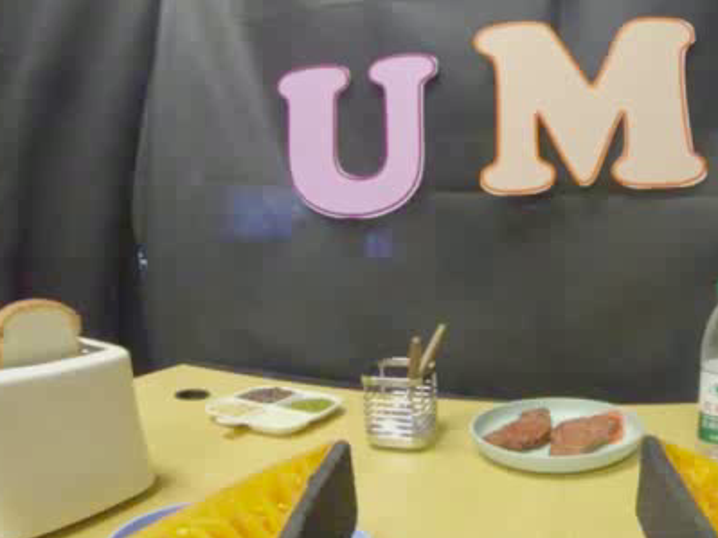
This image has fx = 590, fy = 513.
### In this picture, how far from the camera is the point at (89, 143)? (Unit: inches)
43.4 inches

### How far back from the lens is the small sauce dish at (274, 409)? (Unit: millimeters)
827 millimeters

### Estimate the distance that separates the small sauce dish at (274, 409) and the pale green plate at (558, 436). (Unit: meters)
0.398 meters

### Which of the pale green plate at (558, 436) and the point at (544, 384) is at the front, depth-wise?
the pale green plate at (558, 436)

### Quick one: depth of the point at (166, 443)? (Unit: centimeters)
72.1 centimeters

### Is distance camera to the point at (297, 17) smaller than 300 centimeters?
yes

